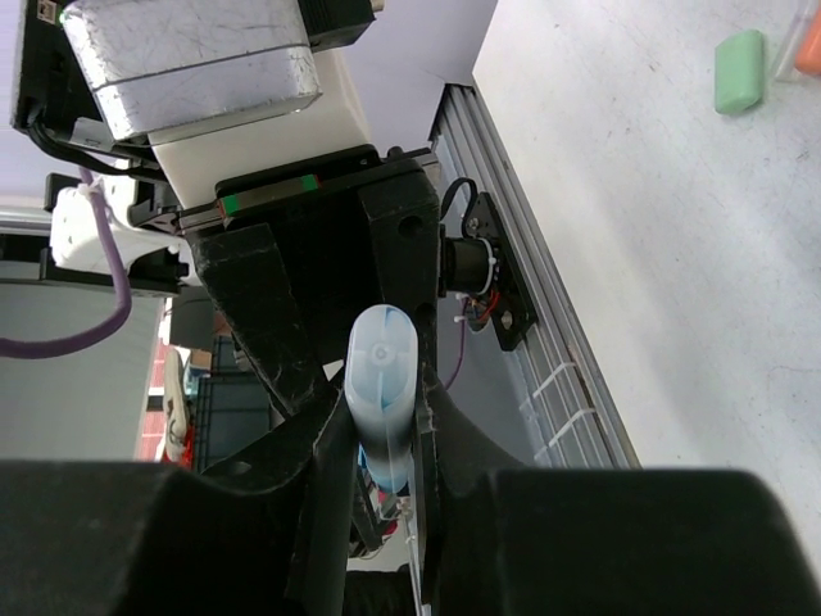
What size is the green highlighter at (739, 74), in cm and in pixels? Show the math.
Physical size ≈ 4.3 cm
Edge pixels: (739, 34), (739, 112)
Size in pixels = 112 − 34 = 78 px
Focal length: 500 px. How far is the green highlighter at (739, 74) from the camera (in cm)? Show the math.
Distance from the camera = focal length × physical size ÷ size in pixels = 500 × 4.3 ÷ 78 = 27.6 cm
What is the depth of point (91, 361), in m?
2.845
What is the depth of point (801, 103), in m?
0.262
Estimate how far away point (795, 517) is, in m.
0.259
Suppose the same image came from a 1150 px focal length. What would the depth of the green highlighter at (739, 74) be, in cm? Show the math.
Distance from the camera = focal length × physical size ÷ size in pixels = 1150 × 4.3 ÷ 78 = 63.4 cm
